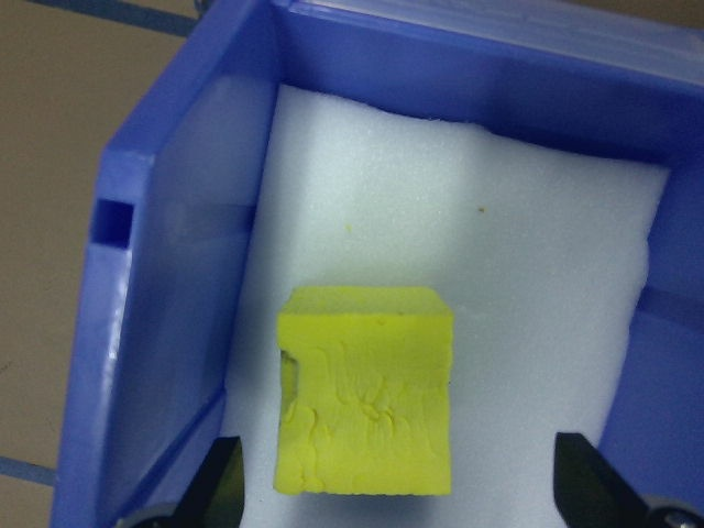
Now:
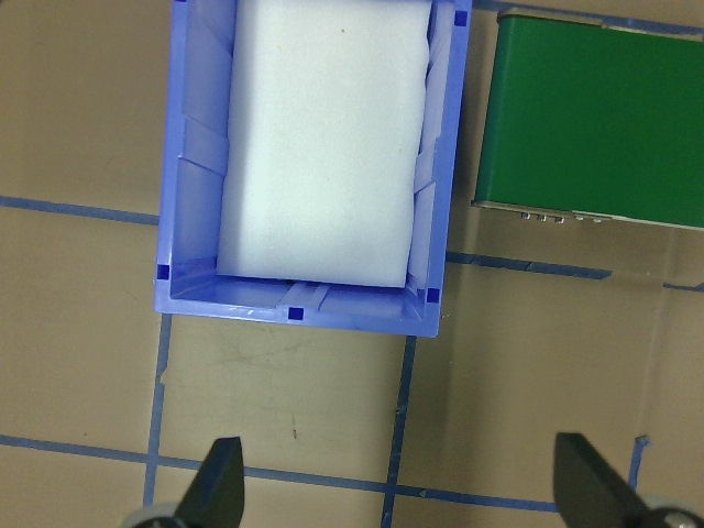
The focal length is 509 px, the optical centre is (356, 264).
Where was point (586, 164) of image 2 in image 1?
out of view
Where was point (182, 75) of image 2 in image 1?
[100, 439]
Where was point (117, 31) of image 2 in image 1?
[32, 132]
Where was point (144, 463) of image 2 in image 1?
out of view
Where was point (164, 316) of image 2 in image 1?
out of view
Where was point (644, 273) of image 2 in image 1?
out of view
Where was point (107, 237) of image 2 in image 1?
out of view
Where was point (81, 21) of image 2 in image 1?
out of view
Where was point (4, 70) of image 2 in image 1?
out of view
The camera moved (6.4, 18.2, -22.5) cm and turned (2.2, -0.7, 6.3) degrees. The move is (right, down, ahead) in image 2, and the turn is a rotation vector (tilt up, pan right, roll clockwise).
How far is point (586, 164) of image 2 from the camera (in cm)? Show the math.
Same point in image 1: out of view, so can't triangulate
Depth by eye ≈ 41.4 cm
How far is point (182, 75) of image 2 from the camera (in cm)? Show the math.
Same point in image 1: (100, 439)
Lens distortion: small
Corrected for the turn = (100, 439) rotated by (-2.2, 0.7, -6.3) degrees = (126, 487)
Disparity in y = 487 - 75 = 412 px
Pixels from centre = 487 - 264 = 223 px
Depth = (focal length · move down - pixels from centre · move ahead) / disparity = (509 · 18.2 - 223 · (-22.5)) / 412 = (9263.8 - (-5017.5)) / 412 = 14281.3 / 412 = 34.7 cm
